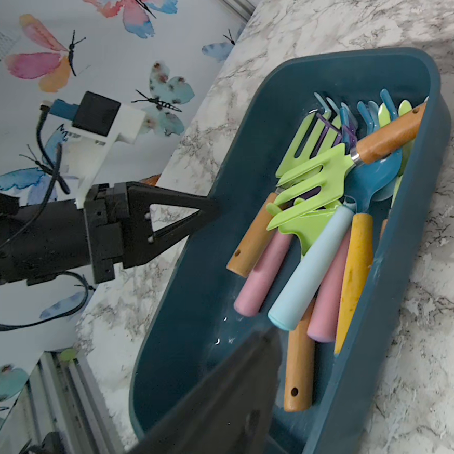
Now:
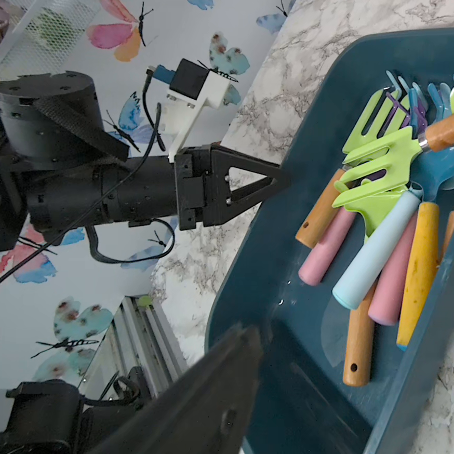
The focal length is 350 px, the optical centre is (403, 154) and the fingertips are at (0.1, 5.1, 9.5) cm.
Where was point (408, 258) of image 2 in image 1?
[343, 270]
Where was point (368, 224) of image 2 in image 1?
[304, 243]
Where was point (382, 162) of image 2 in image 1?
[316, 180]
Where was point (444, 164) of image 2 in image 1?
[375, 176]
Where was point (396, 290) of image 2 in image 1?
[333, 304]
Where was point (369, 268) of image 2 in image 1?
[306, 286]
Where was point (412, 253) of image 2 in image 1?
[347, 264]
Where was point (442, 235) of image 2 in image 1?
[375, 243]
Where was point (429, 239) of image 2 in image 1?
[363, 248]
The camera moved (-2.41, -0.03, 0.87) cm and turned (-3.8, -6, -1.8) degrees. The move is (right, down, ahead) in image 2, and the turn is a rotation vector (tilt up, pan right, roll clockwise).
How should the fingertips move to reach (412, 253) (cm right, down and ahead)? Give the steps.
Match in image 1: (347, 264)
Lens distortion: small
Without the rotation = (347, 264) rotated by (3.8, 6, 1.8) degrees = (382, 237)
Disparity in x = 382 - 412 = -30 px
Pixels from centre = 382 - 403 = -21 px
Depth = (focal length · move right - pixels from centre · move ahead) / disparity = (350 · (-2.41) - (-21) · 0.87) / (-30) = (-843.5 - (-18.27)) / (-30) = -825.23 / (-30) = 27.5 cm
Right of the camera ≈ 0.7 cm
Down from the camera ≈ 7.3 cm
From the fingertips = (right, down, depth) - fingertips = (0.7, 7.3, 27.5) - (0.1, 5.1, 9.5) = (0.6, 2.2, 18.0) cm
Between the fingers? no
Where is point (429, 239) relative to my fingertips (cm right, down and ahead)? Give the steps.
Match in image 1: (363, 248)
Lens distortion: small
Without the rotation = (363, 248) rotated by (3.8, 6, 1.8) degrees = (398, 222)
Disparity in x = 398 - 429 = -31 px
Pixels from centre = 398 - 403 = -5 px
Depth = (focal length · move right - pixels from centre · move ahead) / disparity = (350 · (-2.41) - (-5) · 0.87) / (-31) = (-843.5 - (-4.35)) / (-31) = -839.15 / (-31) = 27.1 cm
Right of the camera ≈ 2.0 cm
Down from the camera ≈ 6.1 cm
From the fingertips = (right, down, depth) - fingertips = (2.0, 6.1, 27.1) - (0.1, 5.1, 9.5) = (1.9, 1.0, 17.6) cm
Between the fingers? no
